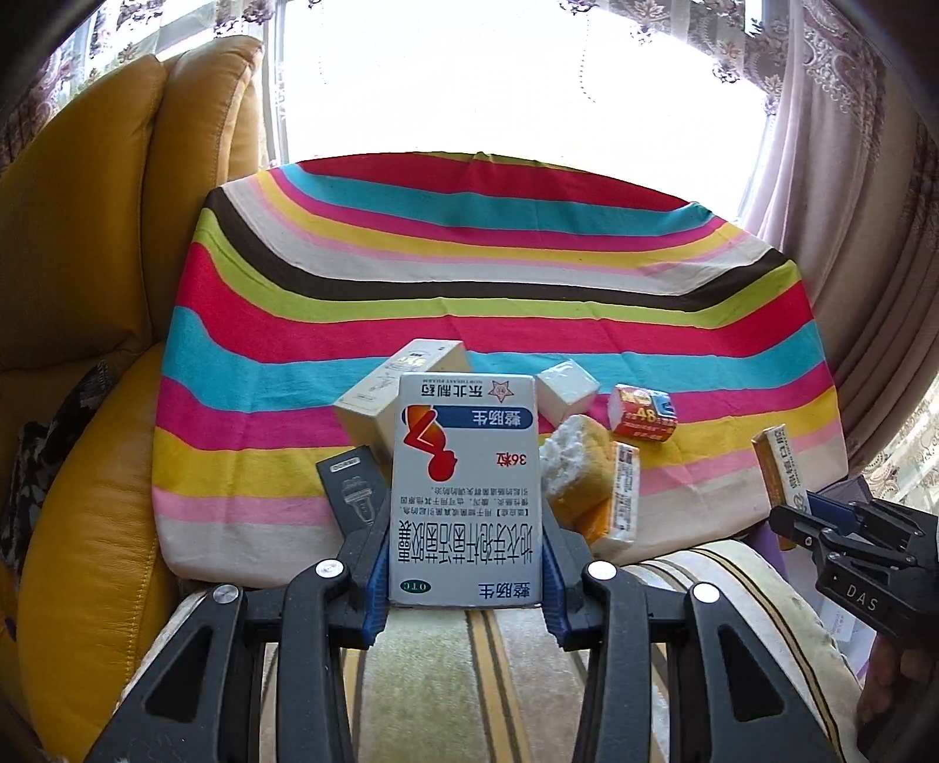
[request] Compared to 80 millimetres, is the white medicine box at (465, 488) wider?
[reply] No
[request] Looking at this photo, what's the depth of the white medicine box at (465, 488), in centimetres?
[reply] Its depth is about 9.3 centimetres.
